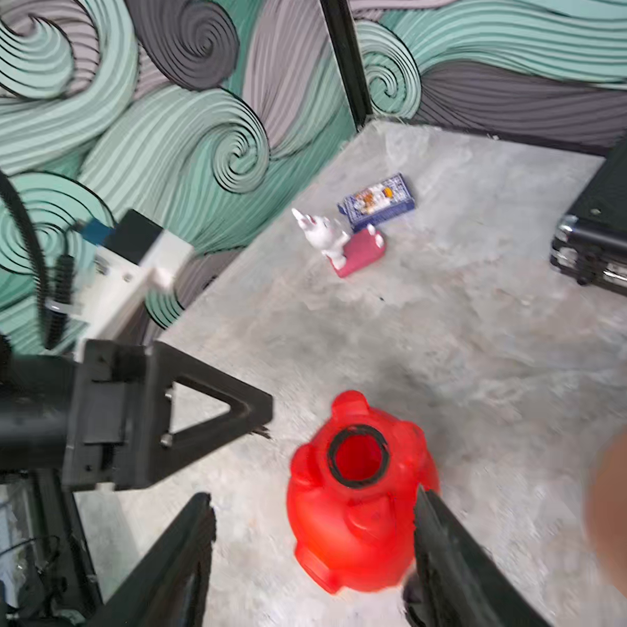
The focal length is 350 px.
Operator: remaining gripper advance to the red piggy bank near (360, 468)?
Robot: Approx. 11.3 centimeters.
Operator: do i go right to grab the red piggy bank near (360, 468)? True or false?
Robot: True.
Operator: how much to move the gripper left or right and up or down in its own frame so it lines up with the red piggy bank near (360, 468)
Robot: Right by 3.8 centimeters, down by 11.6 centimeters.
